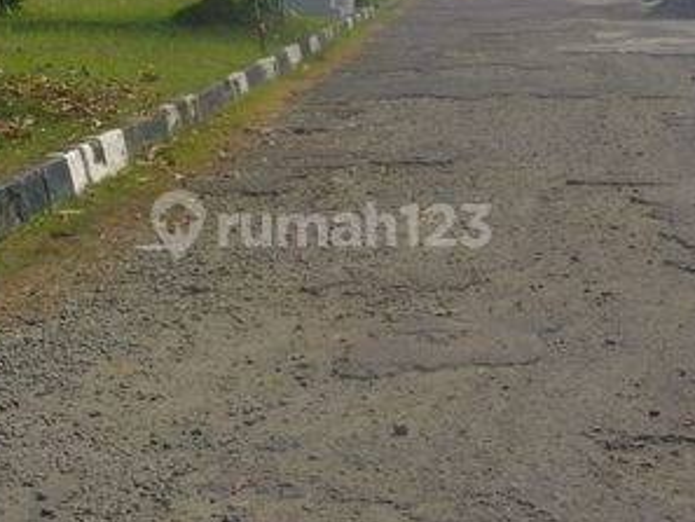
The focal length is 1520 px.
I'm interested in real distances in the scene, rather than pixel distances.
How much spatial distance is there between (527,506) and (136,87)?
31.1ft

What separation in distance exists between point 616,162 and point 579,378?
4439mm

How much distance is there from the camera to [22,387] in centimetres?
459

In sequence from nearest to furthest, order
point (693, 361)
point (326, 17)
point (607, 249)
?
1. point (693, 361)
2. point (607, 249)
3. point (326, 17)

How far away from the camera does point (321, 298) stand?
5.67 metres

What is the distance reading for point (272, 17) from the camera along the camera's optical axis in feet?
80.7

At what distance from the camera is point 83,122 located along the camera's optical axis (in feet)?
33.1

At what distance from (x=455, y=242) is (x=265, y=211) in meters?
1.32

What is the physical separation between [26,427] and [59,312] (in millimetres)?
1407

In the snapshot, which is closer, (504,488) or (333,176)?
(504,488)

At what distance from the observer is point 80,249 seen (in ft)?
22.4

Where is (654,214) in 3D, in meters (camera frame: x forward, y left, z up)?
(7.11, -1.43, 0.22)

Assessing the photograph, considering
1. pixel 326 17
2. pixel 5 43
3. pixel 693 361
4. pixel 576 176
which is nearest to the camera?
pixel 693 361

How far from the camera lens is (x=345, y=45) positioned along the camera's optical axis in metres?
22.6

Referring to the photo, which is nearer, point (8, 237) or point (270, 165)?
point (8, 237)

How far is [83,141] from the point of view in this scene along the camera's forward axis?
8998 millimetres

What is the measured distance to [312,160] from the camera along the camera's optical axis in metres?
9.47

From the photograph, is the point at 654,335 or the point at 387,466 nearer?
the point at 387,466

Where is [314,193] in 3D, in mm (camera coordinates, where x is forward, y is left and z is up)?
(8132, 176, 364)

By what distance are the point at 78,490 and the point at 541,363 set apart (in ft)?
5.30

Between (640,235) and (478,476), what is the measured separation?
312cm

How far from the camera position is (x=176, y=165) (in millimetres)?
9463

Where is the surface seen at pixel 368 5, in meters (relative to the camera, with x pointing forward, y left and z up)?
(37.84, -0.52, 6.37)
